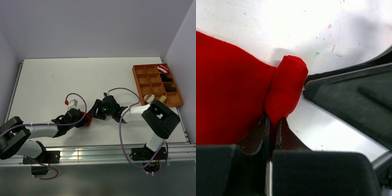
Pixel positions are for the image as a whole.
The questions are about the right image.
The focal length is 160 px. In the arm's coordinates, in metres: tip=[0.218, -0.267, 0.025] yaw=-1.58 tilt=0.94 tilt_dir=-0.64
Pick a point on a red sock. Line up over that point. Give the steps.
Red sock: at (201, 90)
Spot straight below the gripper: (271, 115)
Offset right in the image ≈ -0.059 m
Offset up in the image ≈ 0.029 m
Image right, in the arm's axes = (cos(yaw), sin(yaw)) = (cos(-1.58), sin(-1.58)) = (-0.009, -1.000)
Image up, in the arm's axes = (-sin(yaw), cos(yaw)) = (1.000, -0.009)
Move = offset right × image right + offset up × image up = -0.059 × (-0.009, -1.000) + 0.029 × (1.000, -0.009) = (0.030, 0.059) m
New position = tip + move = (0.218, -0.267) + (0.030, 0.059) = (0.248, -0.208) m
Distance to move = √(0.030² + 0.059²) = 0.066 m
Lined up before moving (within 0.02 m)? 0.066 ≥ 0.02, so no
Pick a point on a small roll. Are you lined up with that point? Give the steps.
Small roll: at (286, 87)
Spot straight below the gripper: (271, 115)
Offset right in the image ≈ 0.001 m
Offset up in the image ≈ 0.029 m
Image right, in the arm's axes = (cos(yaw), sin(yaw)) = (cos(-1.58), sin(-1.58)) = (-0.009, -1.000)
Image up, in the arm's axes = (-sin(yaw), cos(yaw)) = (1.000, -0.009)
Move = offset right × image right + offset up × image up = 0.001 × (-0.009, -1.000) + 0.029 × (1.000, -0.009) = (0.029, -0.001) m
New position = tip + move = (0.218, -0.267) + (0.029, -0.001) = (0.247, -0.268) m
Distance to move = √(0.029² + (-0.001)²) = 0.029 m
Lined up (within 0.02 m)? 0.029 ≥ 0.02, so no
